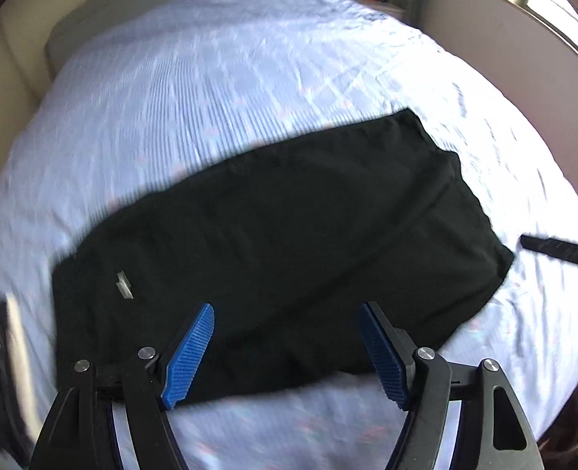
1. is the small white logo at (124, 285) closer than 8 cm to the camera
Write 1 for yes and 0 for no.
0
